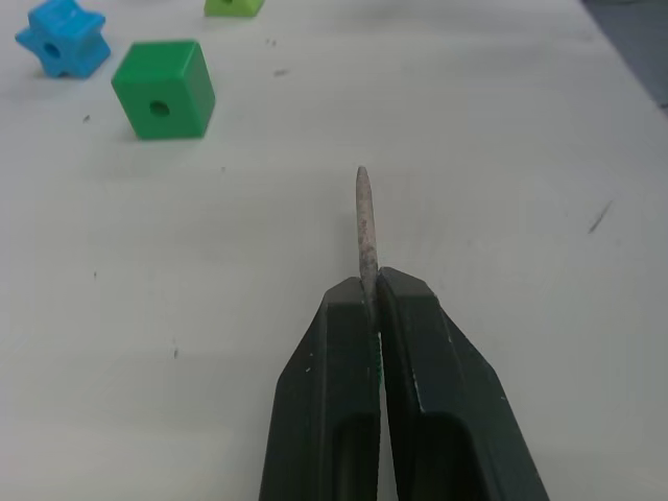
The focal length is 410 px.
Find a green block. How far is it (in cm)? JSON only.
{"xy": [161, 82], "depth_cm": 15.6}
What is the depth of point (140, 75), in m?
0.16
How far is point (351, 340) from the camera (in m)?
0.07
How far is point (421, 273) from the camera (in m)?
0.12
